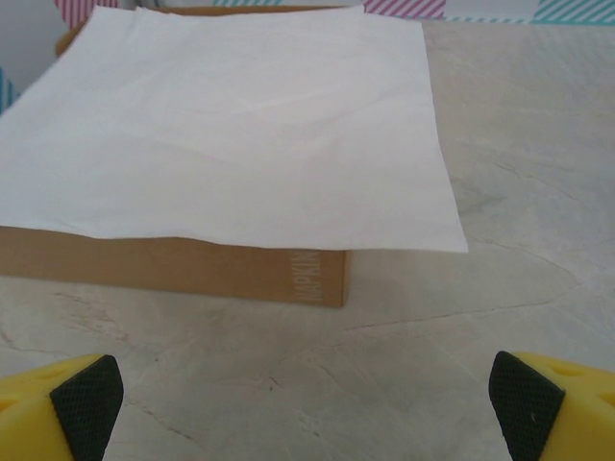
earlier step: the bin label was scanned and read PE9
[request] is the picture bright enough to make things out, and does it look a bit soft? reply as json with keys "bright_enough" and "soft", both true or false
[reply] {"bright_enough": true, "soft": true}
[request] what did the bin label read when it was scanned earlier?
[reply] it read PE9
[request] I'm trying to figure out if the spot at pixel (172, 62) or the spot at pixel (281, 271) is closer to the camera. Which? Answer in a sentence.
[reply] Looking at the spot at pixel (172, 62) and the spot at pixel (281, 271), the camera sits closer to the spot at pixel (281, 271).
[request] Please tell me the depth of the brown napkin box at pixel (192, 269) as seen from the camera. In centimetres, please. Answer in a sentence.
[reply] Judging by eye, the brown napkin box at pixel (192, 269) is 17.2cm from the camera.
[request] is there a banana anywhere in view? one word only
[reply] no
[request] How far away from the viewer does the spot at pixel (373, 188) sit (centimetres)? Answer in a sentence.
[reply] The distance between the lens and the spot at pixel (373, 188) is 14.7cm.
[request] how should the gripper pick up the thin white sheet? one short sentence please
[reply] pinch it gently by an overhanging edge and lift slowly so it doesn't tear.
